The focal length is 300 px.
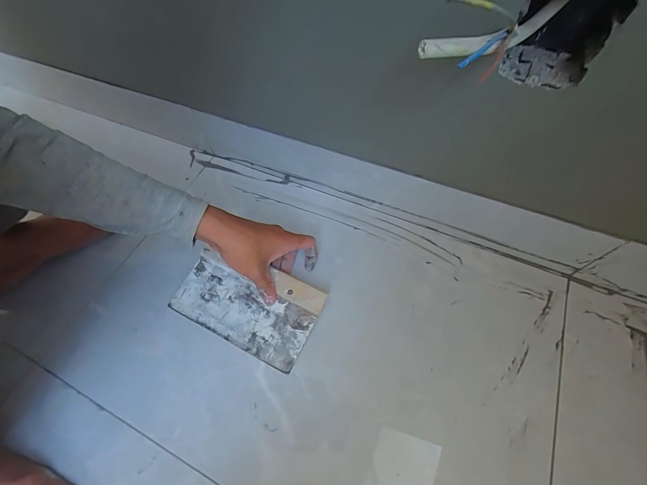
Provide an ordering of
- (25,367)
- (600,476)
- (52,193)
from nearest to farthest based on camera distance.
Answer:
(52,193), (600,476), (25,367)

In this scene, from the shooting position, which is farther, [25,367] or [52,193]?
[25,367]

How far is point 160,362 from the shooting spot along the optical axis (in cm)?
38.8

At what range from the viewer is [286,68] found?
0.968 ft

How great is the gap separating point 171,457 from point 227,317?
0.530 ft

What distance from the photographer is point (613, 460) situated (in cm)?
31.3

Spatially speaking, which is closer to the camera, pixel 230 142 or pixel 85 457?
pixel 85 457

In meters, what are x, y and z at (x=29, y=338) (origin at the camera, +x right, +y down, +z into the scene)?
(-0.407, 0.133, 0.415)

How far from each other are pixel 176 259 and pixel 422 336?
1.216ft

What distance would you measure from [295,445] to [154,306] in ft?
0.878

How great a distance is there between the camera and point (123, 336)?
1.336 feet

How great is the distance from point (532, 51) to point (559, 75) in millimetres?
33

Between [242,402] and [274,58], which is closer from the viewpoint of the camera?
[274,58]

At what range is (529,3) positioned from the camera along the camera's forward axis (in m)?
0.218

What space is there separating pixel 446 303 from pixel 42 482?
1.633 ft

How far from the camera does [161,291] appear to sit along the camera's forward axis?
0.441 metres

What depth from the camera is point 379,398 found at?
0.353 metres

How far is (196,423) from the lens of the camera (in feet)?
1.147

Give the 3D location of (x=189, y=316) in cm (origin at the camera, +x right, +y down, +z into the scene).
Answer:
(-18.5, 10.2, 41.4)

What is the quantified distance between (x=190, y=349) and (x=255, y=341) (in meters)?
0.086

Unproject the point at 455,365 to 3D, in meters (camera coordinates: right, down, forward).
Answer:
(0.161, 0.150, 0.367)

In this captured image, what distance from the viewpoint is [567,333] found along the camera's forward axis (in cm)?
37.9

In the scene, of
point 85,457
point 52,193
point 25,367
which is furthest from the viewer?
point 25,367
